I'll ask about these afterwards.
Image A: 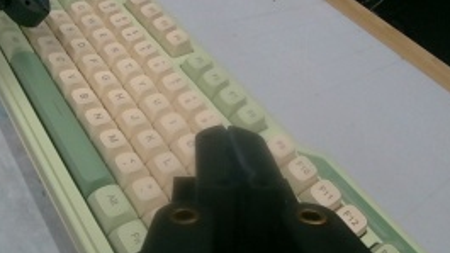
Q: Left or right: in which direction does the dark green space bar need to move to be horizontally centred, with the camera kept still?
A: Right
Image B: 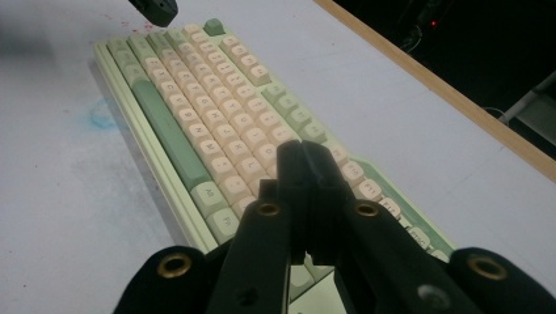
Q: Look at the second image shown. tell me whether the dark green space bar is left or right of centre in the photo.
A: Left
